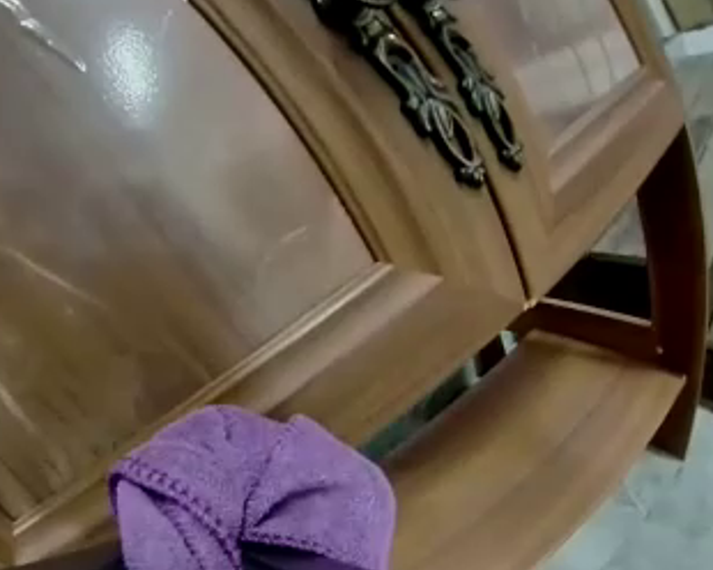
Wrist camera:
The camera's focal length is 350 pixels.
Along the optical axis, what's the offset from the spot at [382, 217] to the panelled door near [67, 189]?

Roughly -4.4 centimetres.

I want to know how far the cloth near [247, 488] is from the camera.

The cloth near [247, 488] sits about 8.0 centimetres away.

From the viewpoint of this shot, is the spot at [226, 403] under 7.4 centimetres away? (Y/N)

N

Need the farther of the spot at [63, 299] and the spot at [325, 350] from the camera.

Probably the spot at [325, 350].

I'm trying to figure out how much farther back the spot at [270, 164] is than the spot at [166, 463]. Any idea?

My estimate is 3.9 centimetres.

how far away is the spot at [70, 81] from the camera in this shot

I'd say 7.8 centimetres.

